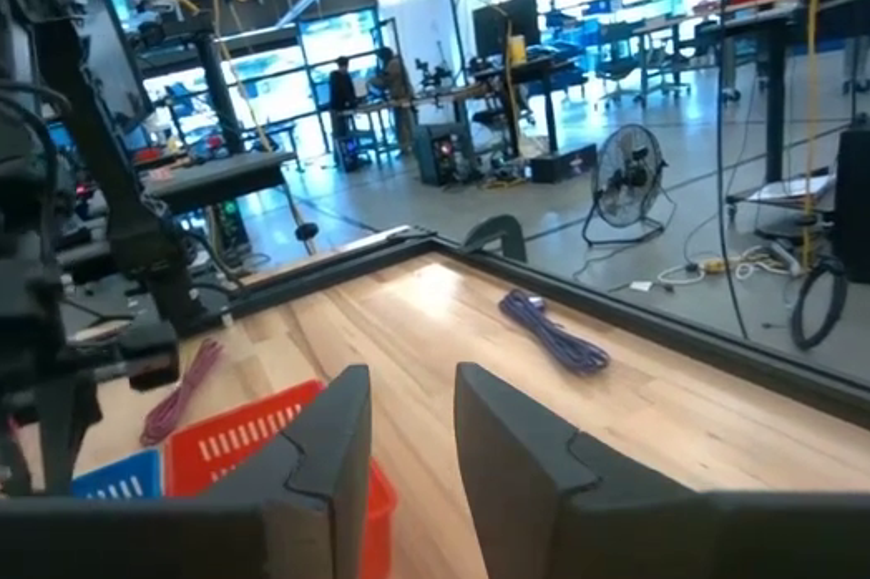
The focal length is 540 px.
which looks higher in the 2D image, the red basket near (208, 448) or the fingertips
the fingertips
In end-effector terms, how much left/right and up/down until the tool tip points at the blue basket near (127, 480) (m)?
left: 0.164, down: 0.178
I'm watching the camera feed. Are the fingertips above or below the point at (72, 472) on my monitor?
above
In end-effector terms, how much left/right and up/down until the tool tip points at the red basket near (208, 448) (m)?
left: 0.119, down: 0.175
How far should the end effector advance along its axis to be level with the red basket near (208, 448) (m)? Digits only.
0.215
